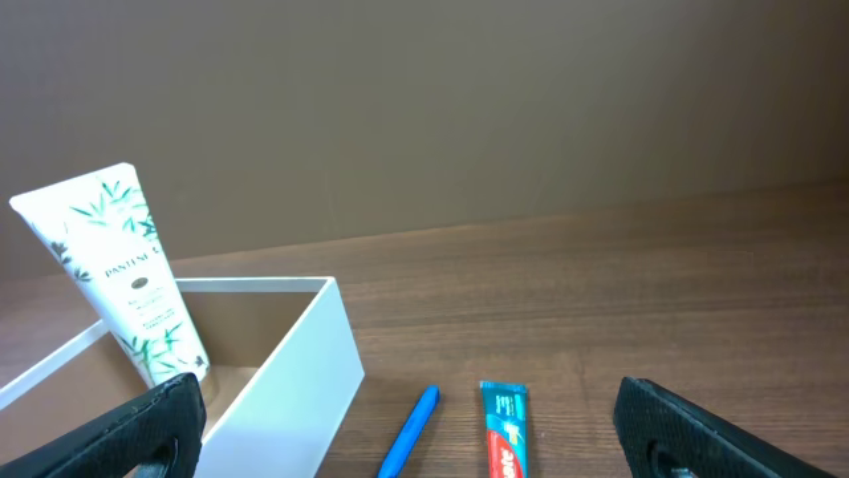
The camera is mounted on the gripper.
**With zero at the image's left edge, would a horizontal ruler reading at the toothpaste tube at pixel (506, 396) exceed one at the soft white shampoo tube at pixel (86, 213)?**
yes

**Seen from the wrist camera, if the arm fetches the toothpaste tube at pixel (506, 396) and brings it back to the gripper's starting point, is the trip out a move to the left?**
no

